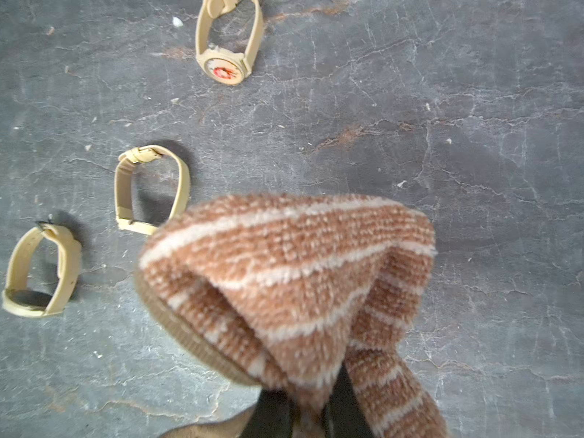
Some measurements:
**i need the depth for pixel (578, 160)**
17.0 centimeters.

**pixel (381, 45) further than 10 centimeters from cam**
Yes.

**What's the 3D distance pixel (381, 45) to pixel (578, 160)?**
17.0 centimeters.

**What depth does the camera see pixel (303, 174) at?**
20.2 centimeters.

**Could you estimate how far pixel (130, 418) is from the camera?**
22.0 centimeters.

